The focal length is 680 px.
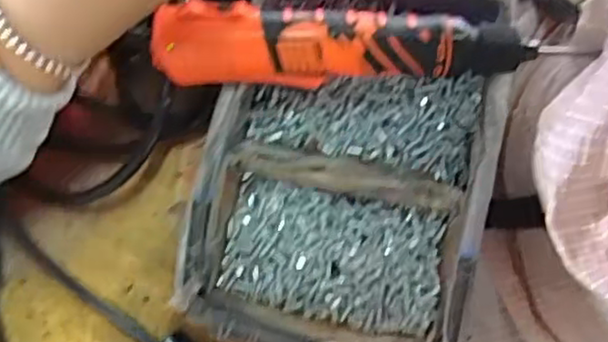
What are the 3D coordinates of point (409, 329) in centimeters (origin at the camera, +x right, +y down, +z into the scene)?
(6.7, 10.0, 43.1)

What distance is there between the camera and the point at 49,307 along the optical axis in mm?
473

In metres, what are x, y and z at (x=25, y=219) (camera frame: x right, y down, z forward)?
(-0.184, 0.032, 0.472)

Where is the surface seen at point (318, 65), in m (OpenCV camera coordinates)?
(0.009, -0.064, 0.406)

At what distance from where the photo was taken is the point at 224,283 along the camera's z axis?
44.4cm

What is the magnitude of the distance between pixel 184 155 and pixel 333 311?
0.503 ft

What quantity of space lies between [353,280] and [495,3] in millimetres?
207

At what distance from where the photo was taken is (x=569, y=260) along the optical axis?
0.307 meters

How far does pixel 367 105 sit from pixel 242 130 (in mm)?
89

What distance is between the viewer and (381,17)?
40.5 cm

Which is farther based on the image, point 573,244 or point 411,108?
point 411,108

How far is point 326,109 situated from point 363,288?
126 millimetres

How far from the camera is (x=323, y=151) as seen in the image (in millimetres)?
466

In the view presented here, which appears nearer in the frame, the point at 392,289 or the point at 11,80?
the point at 11,80

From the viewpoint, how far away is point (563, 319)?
1.688 ft

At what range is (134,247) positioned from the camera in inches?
18.73

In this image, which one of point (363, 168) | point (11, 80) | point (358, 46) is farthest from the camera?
point (363, 168)

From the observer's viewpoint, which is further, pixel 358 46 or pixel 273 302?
pixel 273 302

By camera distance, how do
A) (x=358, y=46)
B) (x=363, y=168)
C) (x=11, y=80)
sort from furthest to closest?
(x=363, y=168), (x=358, y=46), (x=11, y=80)

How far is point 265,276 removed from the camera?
444 millimetres

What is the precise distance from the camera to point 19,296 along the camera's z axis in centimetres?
47.0

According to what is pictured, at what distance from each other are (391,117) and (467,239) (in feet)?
0.346

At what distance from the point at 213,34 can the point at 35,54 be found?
0.339 ft
